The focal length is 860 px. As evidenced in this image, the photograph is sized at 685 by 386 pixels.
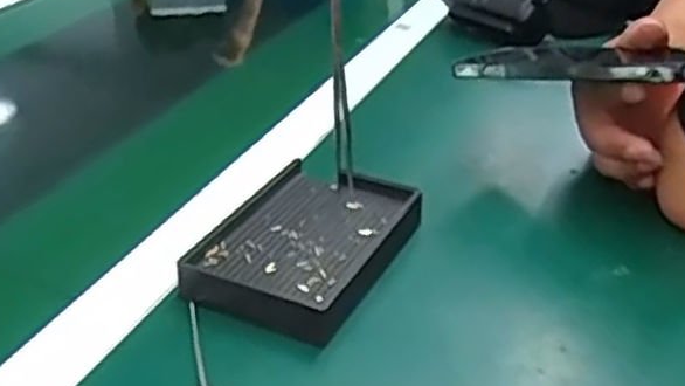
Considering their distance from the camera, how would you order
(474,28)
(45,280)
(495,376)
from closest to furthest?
(495,376)
(474,28)
(45,280)

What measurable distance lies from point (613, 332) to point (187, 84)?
1.613 meters

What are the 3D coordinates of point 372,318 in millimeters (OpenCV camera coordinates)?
(16, 66, 453)

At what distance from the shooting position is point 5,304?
189.1 cm

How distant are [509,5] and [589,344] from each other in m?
0.423

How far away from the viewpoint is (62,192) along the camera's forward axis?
2.012 m

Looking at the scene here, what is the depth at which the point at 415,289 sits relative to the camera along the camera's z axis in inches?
18.95

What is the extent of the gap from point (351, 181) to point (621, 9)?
41.5 centimetres

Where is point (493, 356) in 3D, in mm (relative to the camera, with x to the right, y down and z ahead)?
(76, 82, 438)

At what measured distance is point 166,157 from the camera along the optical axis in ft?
6.719

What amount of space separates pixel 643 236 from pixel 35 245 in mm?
1721

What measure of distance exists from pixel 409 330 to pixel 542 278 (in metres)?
0.097

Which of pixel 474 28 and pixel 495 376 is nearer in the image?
pixel 495 376

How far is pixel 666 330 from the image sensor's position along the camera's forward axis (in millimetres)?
456

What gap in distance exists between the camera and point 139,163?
2.054 metres

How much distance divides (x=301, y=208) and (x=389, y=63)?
1.063 feet

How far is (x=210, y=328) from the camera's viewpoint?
44.6cm

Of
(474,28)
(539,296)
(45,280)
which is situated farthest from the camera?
(45,280)

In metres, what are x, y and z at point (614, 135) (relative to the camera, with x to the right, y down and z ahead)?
(0.166, -0.035, 0.530)

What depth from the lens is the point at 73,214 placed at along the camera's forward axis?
6.674ft

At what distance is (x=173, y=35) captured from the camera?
185.5cm

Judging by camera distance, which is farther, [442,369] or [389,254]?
[389,254]

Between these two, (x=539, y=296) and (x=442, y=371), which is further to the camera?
(x=539, y=296)
